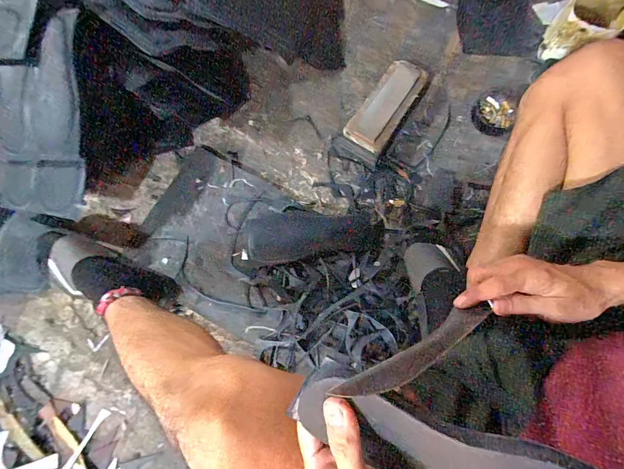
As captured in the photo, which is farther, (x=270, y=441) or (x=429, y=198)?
(x=429, y=198)

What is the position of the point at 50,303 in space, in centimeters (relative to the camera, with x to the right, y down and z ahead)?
(-49.6, 13.1, 60.6)

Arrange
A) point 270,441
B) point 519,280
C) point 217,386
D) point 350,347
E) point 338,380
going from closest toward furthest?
point 338,380, point 270,441, point 217,386, point 519,280, point 350,347

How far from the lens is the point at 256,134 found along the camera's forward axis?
2.355 feet

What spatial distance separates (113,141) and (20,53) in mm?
183

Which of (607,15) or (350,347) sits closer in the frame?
(350,347)

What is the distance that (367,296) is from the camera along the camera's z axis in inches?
23.28

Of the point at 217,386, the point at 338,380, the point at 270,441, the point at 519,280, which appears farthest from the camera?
the point at 519,280

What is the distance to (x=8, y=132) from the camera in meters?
0.57

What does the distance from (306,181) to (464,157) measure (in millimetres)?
349

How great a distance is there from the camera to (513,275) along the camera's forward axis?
337 mm

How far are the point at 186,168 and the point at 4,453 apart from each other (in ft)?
2.00

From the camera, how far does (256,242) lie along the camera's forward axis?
0.64 meters

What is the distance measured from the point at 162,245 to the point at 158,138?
0.765ft

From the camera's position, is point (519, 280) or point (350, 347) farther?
point (350, 347)

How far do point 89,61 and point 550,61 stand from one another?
0.95 m

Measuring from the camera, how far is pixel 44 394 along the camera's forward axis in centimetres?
59.4

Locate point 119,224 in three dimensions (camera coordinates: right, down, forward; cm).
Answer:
(-39.8, -2.0, 66.3)

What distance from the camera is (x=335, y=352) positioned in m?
0.57

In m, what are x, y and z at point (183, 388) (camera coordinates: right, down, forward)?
(-0.114, 0.137, 0.285)

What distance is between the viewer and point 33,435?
0.58 m

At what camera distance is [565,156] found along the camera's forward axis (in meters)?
0.41

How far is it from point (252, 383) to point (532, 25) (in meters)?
1.03
